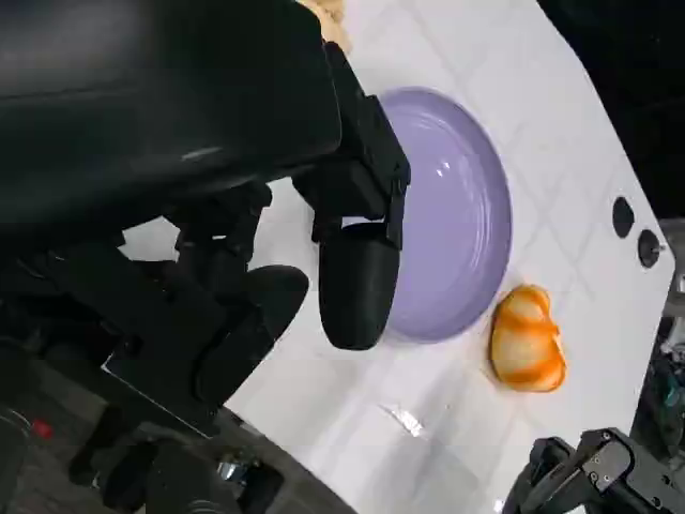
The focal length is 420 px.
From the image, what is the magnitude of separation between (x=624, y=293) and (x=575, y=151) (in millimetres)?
219

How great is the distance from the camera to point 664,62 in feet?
2.373

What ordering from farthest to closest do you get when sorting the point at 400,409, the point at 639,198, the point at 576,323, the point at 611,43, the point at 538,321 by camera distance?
the point at 611,43
the point at 639,198
the point at 576,323
the point at 538,321
the point at 400,409

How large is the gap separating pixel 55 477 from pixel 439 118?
34.13 inches

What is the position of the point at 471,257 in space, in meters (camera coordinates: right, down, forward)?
(0.111, -0.001, 0.380)

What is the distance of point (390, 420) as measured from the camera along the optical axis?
1.097ft

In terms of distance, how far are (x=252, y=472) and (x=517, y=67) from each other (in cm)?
85.4

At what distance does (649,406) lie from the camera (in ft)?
3.616

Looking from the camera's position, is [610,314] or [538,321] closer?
[538,321]

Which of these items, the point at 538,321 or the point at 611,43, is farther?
the point at 611,43

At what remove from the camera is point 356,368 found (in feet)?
1.040

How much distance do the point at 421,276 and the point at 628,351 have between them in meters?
0.421

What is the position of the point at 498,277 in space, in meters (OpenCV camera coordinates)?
(0.133, 0.017, 0.374)

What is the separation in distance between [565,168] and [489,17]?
7.72 inches

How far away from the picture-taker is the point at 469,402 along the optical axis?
38.9 centimetres

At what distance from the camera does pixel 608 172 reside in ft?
1.852

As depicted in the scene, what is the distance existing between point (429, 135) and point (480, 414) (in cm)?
26.2

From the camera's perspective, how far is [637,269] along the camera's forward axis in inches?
23.94

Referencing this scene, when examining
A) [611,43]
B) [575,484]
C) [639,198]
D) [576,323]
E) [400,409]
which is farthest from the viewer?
[611,43]

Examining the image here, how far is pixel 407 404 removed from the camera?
0.345 meters

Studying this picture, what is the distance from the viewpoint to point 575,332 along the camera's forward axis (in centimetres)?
50.1

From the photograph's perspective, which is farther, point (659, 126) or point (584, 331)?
point (659, 126)

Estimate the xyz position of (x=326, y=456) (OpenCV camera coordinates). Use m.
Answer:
(-0.015, 0.142, 0.301)
